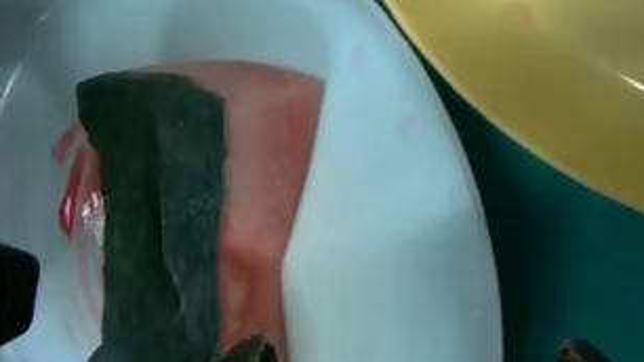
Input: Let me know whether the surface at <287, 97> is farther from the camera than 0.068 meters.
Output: yep
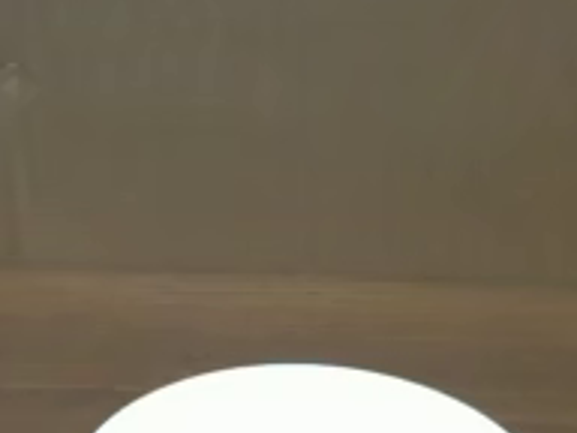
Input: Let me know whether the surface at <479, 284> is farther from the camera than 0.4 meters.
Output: yep
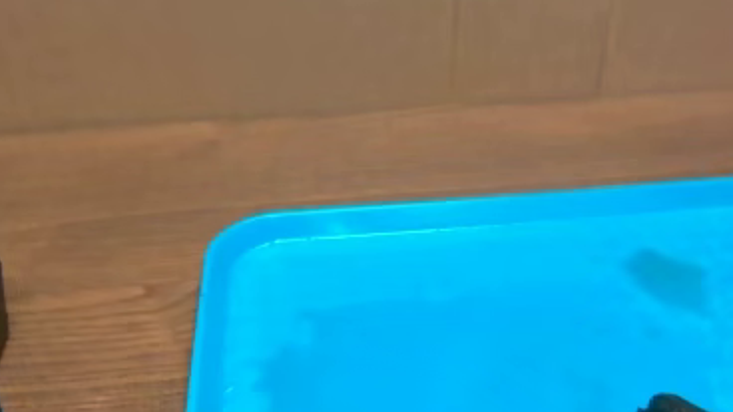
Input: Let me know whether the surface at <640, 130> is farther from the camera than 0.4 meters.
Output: yep
